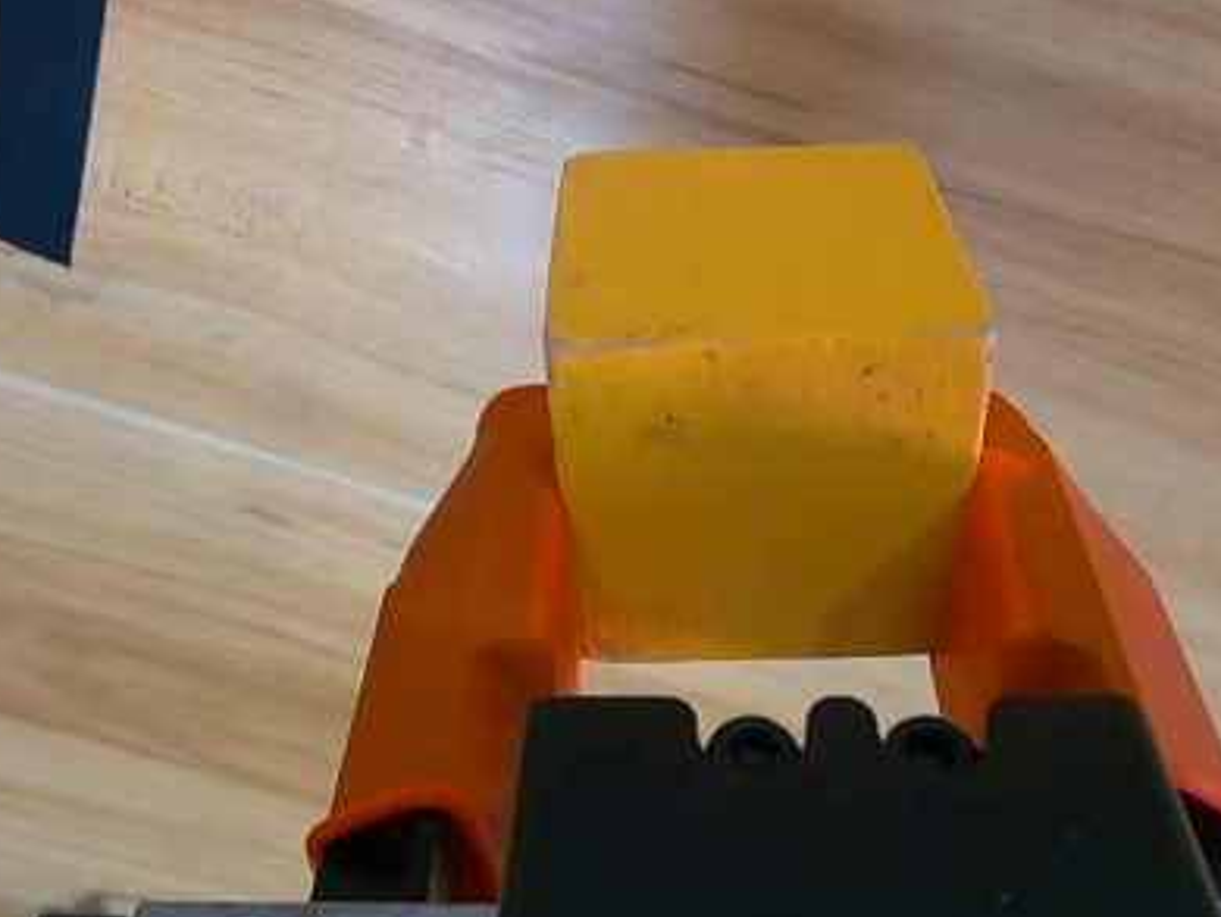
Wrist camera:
the yellow cube near 768,314 breadth	39 millimeters.
